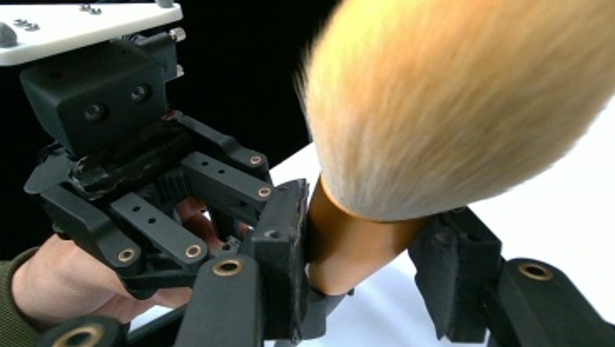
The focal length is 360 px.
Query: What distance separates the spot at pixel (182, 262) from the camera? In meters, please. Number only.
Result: 0.121
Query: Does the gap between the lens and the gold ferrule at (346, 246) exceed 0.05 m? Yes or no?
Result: yes
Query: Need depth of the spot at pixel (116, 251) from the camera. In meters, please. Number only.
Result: 0.126
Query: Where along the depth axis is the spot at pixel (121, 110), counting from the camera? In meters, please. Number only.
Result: 0.152
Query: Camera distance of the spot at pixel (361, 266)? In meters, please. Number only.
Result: 0.108
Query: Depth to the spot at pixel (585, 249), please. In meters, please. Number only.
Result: 0.214
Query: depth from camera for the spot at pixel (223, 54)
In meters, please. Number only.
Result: 0.926
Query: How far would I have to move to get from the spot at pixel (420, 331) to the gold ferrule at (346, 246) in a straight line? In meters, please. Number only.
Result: 0.161
